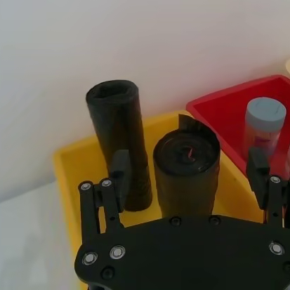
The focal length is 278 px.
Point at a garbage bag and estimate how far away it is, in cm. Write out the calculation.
Location: (185, 196)
Edge pixels: (154, 166), (219, 164)
Size in the image = √((219 - 154)² + (166 - 164)²) = 65 px
Actual size ≈ 4.3 cm
Distance from the camera = focal length · actual size / size in the image = 278 · 4.3 / 65 = 18.4 cm
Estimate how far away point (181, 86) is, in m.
0.410
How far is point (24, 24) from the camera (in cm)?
26.0
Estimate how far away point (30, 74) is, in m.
0.286
